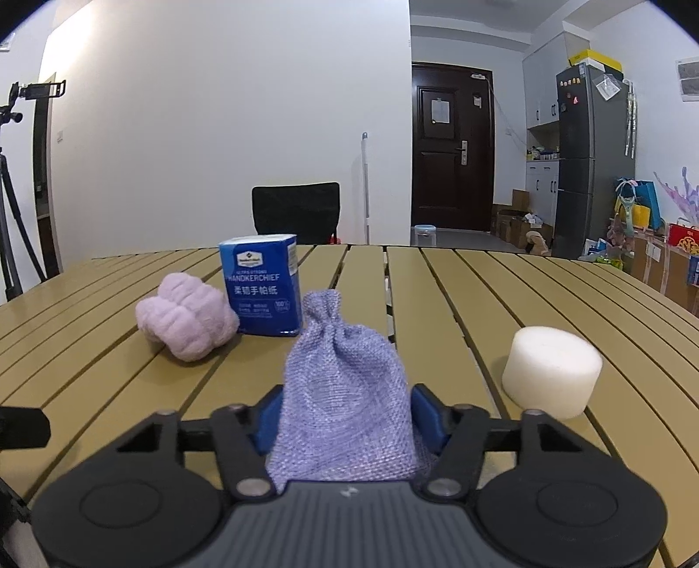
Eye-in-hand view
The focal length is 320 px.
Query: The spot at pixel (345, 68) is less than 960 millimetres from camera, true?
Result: no
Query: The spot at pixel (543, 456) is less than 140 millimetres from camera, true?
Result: yes
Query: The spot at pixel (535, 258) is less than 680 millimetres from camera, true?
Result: yes
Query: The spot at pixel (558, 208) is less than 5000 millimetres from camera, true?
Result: yes
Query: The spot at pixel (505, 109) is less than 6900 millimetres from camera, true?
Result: yes
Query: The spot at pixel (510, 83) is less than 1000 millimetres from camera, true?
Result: no
